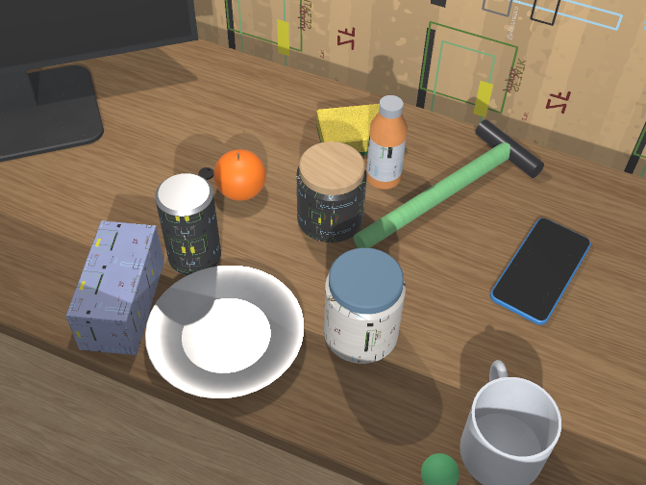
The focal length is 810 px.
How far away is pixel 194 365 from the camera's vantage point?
3.054ft

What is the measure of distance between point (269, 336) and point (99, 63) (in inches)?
22.45

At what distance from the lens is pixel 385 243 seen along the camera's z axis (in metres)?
1.052

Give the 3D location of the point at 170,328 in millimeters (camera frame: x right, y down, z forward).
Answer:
(-178, 101, 955)

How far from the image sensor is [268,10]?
1.407m

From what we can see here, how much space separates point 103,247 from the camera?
37.43 inches

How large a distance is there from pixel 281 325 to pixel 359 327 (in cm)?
12.3

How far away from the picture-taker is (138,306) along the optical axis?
3.058 ft

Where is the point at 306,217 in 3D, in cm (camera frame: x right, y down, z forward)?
(-2.1, -3.1, 102.7)

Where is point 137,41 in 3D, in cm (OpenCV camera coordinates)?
(-25.9, -28.1, 114.8)

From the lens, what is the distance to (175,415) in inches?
73.17

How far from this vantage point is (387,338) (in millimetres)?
908

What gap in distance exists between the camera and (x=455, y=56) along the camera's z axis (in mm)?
1310

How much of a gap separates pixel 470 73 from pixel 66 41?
0.625 m

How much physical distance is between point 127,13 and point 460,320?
23.86 inches

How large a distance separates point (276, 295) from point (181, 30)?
1.406 feet

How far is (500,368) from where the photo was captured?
0.858m

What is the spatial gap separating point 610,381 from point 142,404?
4.014 feet
